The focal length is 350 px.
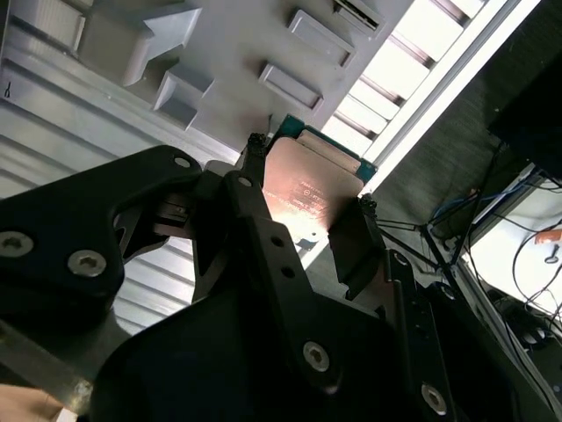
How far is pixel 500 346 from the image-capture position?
9.4cm

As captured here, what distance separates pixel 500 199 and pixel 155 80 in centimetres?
108.7

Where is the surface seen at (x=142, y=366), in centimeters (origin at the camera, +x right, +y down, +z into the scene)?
(-2.2, 2.5, 5.5)

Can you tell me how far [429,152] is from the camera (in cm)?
127.3

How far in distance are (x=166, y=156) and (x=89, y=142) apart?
29.9 centimetres

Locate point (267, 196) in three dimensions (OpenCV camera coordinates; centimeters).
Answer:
(-0.5, -0.5, 14.7)

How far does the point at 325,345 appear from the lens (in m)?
0.065

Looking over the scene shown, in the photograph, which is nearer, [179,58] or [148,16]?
[148,16]

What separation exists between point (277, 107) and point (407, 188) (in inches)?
45.51

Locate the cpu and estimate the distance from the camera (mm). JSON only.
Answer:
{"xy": [312, 188], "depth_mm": 145}

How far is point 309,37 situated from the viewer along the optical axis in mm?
278

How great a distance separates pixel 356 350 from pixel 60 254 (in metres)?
0.063

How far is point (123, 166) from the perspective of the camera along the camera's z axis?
9.1 cm

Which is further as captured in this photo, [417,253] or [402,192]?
[402,192]

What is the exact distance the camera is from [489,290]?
1485 millimetres

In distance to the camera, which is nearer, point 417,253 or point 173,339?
point 173,339

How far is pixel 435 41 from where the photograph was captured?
0.967 ft

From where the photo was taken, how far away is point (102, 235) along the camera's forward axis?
0.070 meters
